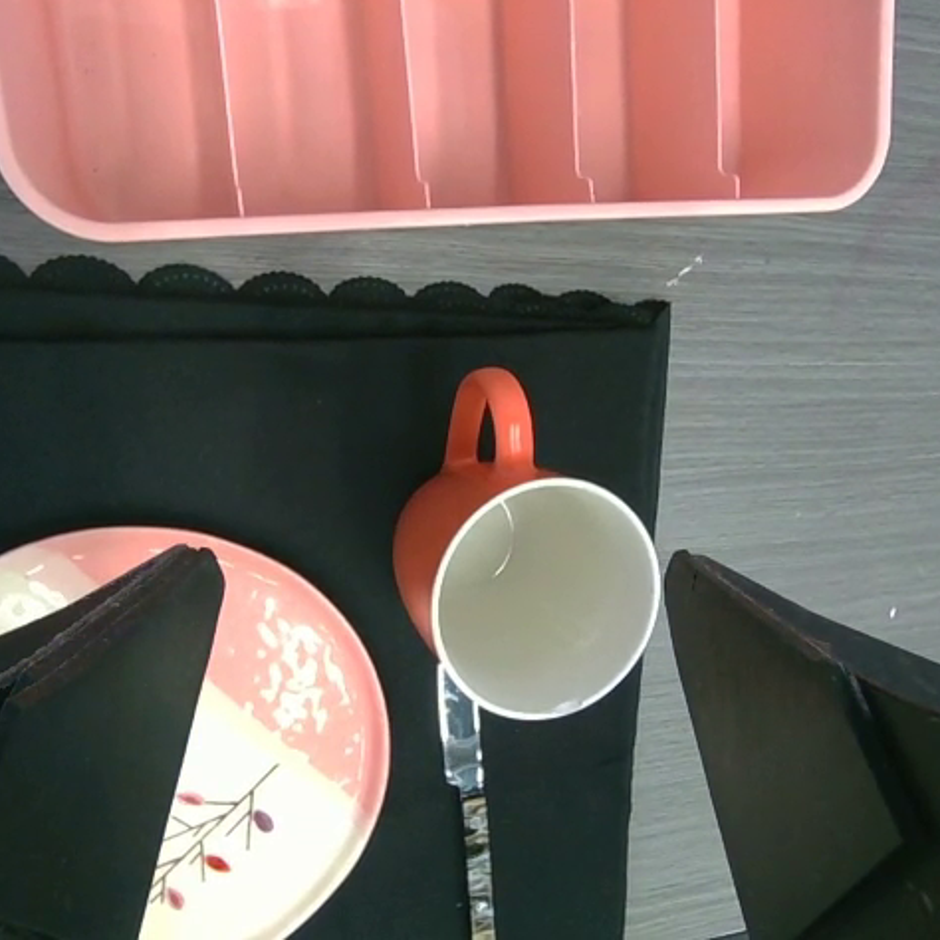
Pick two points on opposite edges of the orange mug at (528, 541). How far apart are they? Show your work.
Physical size ≈ 7.5 cm
Edge pixels: (422, 635), (595, 483)
Size in pixels = √((595 − 422)² + (635 − 483)²) = 230 px
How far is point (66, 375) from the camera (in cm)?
29.4
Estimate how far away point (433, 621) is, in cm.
24.5
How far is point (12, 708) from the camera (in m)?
0.080
